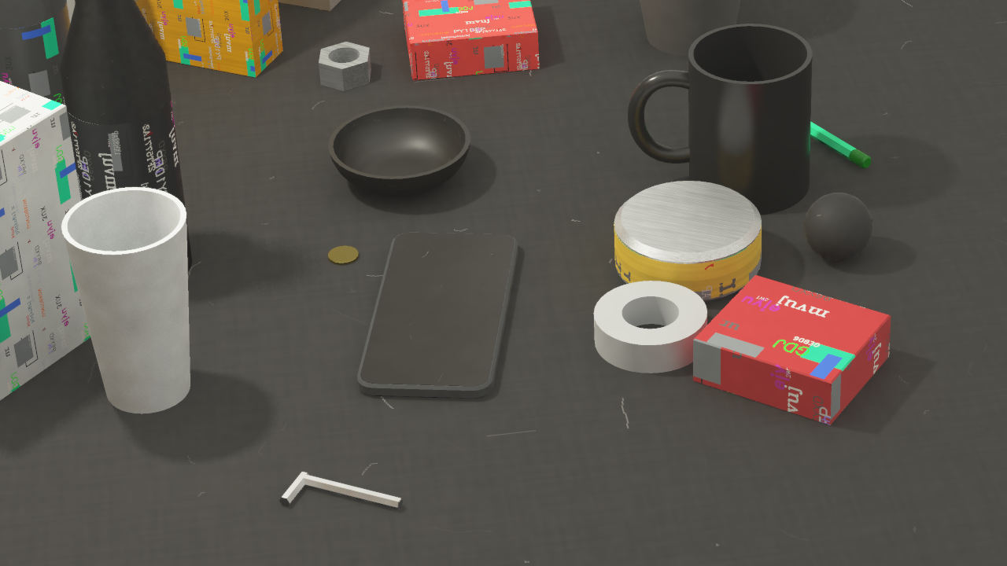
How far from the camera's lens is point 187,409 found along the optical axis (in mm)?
1489

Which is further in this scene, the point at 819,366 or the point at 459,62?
the point at 459,62

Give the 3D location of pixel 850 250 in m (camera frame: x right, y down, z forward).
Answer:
(0.200, -0.019, 1.562)

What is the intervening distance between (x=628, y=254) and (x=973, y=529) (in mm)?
281

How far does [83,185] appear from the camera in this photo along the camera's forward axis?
5.109 ft

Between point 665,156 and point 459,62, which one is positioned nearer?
point 665,156

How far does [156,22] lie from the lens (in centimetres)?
180.2

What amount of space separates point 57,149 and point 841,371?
441 mm

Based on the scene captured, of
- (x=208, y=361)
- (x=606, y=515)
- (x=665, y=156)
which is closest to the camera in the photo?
(x=606, y=515)

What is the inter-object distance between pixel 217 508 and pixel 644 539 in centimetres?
22.5

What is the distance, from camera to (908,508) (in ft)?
4.562

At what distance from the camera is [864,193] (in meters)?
1.641

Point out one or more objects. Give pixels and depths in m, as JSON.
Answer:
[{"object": "box", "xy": [470, 37], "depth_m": 1.767}]

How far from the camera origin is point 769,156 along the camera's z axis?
1.604 m

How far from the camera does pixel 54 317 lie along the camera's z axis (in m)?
1.519

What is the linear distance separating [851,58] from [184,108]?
437mm

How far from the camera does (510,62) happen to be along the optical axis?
1780mm

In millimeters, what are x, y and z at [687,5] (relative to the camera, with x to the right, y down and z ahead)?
(120, -180, 1763)
